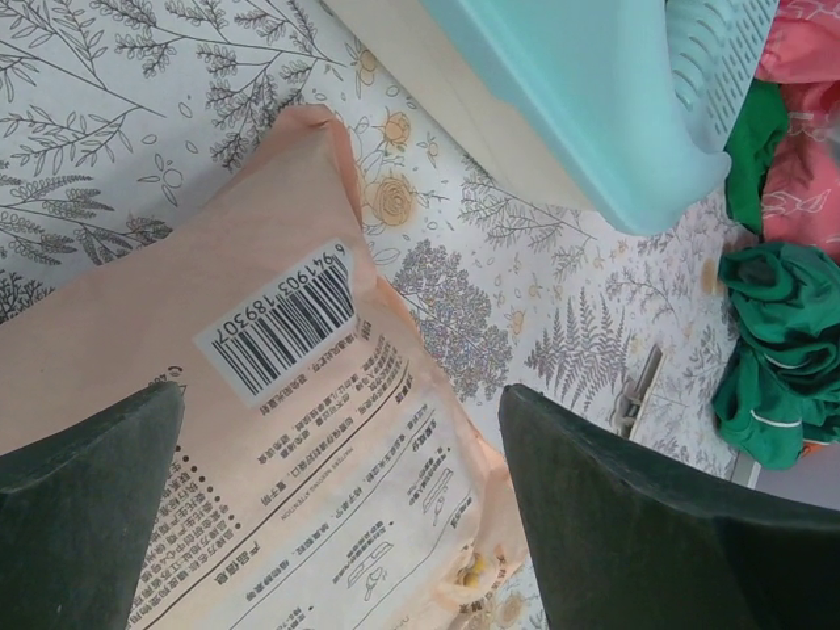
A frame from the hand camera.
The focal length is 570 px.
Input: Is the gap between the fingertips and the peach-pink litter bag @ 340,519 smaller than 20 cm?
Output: yep
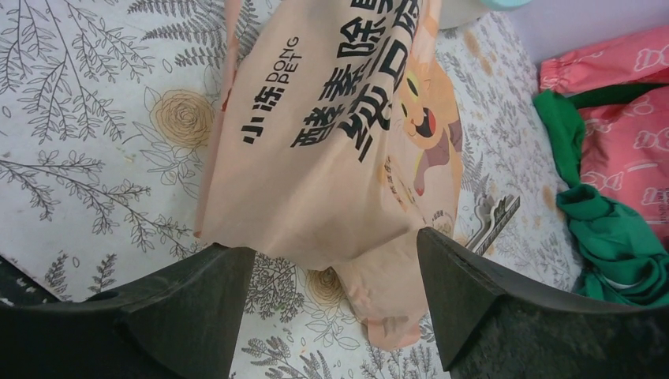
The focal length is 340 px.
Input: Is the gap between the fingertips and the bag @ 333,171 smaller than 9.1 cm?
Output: yep
